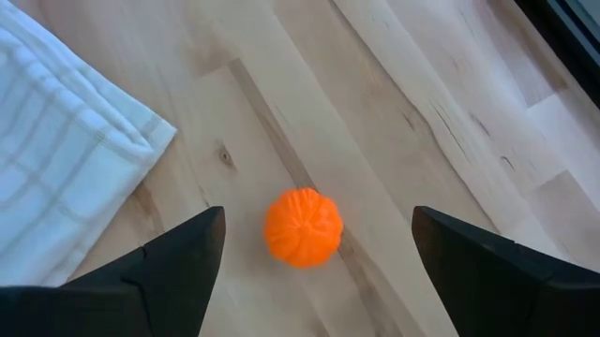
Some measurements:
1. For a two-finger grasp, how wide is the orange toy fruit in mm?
50 millimeters.
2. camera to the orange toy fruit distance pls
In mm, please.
185 millimeters.
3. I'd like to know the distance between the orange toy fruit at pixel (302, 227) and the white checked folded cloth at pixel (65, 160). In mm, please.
156 millimeters.
